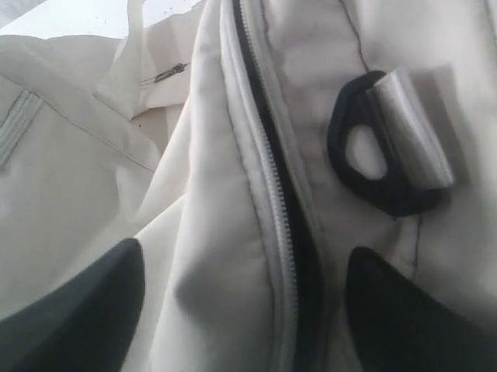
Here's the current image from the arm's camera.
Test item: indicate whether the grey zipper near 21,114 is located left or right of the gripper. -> left
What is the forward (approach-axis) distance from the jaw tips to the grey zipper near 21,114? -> 0.178 metres
